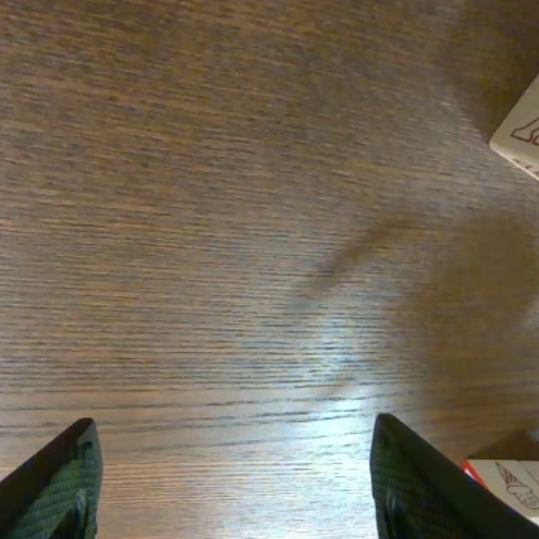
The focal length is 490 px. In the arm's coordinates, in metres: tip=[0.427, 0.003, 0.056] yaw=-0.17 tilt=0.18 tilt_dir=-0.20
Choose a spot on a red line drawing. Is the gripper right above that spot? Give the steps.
Red line drawing: pixel (532, 134)
Spot straight below the gripper: (199, 286)
Error right in the image ≈ 0.092 m
Error up in the image ≈ 0.048 m
Image right, in the arm's axes = (cos(yaw), sin(yaw)) = (cos(-0.17), sin(-0.17)) = (0.986, -0.169)
Image up, in the arm's axes = (-sin(yaw), cos(yaw)) = (0.169, 0.986)
Move = error right * image right + error up * image up = 0.092 * (0.986, -0.169) + 0.048 * (0.169, 0.986) = (0.099, 0.032) m
Target = tip + move = (0.427, 0.003) + (0.099, 0.032) = (0.526, 0.035) m
Distance to move = sqrt(0.099^2 + 0.032^2) = 0.104 m
Lined up (within 0.02 m)? 0.104 >= 0.02, so no
